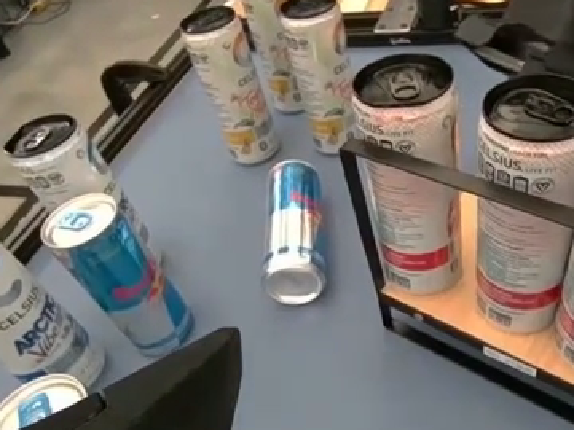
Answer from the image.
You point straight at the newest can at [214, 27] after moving 14.5 cm left and 9.6 cm up.
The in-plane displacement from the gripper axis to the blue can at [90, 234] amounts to 18.6 cm left and 4.1 cm down.
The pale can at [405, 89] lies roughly 19.5 cm from the fingertips.
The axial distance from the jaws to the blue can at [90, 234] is 21.8 cm.
